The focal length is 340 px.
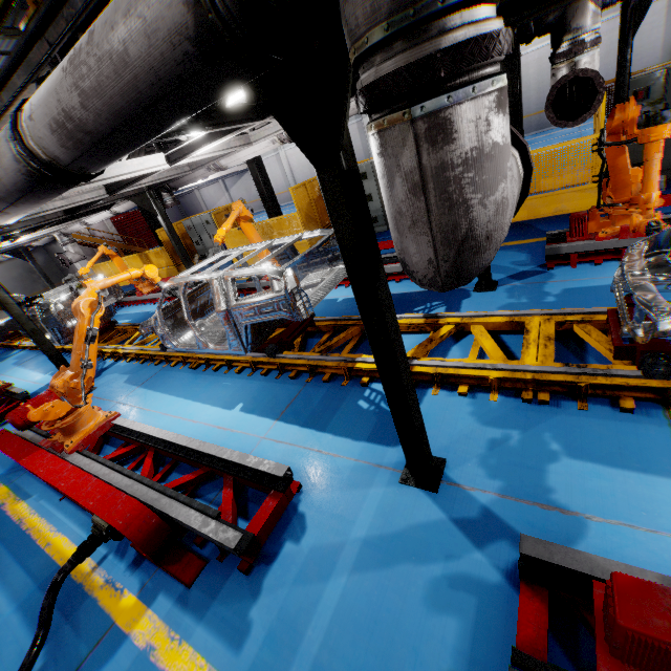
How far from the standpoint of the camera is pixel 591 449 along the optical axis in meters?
2.91

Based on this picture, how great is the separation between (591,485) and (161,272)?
59.9 ft

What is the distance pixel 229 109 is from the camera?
3625 millimetres

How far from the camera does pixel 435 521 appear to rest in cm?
280

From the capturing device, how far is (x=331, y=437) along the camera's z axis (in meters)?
3.99

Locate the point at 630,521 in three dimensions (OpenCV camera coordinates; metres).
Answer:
(2.10, 1.32, 2.39)

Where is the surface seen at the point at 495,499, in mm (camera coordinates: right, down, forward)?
(1338, 1373, 2807)

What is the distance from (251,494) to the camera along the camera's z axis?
12.0ft

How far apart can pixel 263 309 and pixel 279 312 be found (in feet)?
0.87

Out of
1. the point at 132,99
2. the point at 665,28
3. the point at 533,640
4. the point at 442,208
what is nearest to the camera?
the point at 442,208

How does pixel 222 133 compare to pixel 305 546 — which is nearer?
pixel 305 546

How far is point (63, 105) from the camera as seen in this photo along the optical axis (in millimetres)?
1806

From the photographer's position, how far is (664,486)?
250 centimetres

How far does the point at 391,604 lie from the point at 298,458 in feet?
5.77

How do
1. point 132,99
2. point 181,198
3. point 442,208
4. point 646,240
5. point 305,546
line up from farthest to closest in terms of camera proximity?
1. point 181,198
2. point 646,240
3. point 305,546
4. point 132,99
5. point 442,208

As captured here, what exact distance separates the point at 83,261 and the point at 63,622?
21758 mm

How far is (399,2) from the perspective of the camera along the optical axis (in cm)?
95

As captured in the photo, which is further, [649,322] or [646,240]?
[646,240]

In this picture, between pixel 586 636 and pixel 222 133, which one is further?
pixel 222 133

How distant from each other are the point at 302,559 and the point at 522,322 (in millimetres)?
3775

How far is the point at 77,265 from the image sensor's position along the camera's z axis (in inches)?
771

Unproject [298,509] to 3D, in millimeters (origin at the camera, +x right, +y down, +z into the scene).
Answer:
(-367, 1713, 3312)

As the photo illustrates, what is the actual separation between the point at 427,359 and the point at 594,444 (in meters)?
1.89
